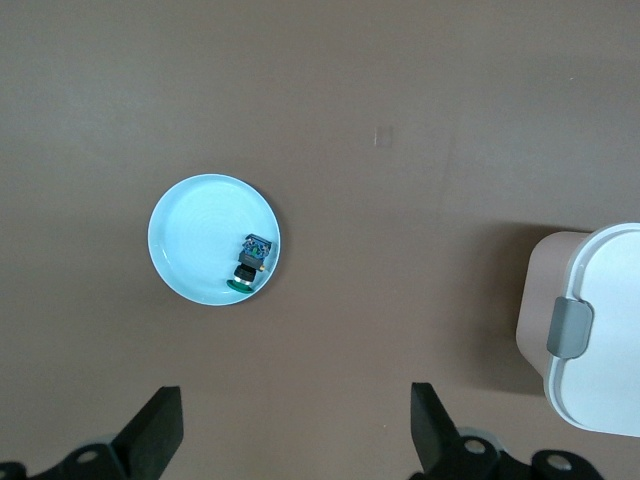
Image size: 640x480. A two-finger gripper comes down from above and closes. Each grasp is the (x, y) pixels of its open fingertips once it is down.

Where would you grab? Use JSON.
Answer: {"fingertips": [[228, 265], [247, 304]]}

